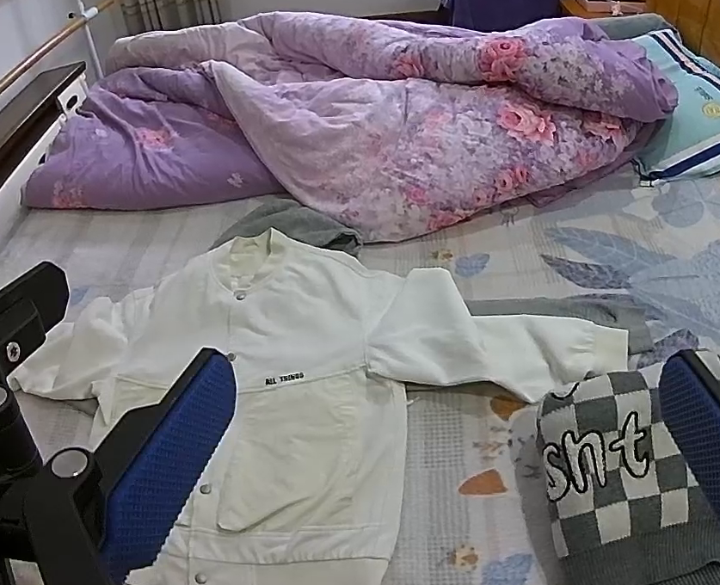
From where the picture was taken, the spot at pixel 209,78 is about 1364 mm away.
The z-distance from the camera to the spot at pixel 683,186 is 1014 mm.
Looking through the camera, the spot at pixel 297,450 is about 769 mm away.
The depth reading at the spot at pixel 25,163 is 2064 mm.
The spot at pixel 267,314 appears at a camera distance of 955 mm.
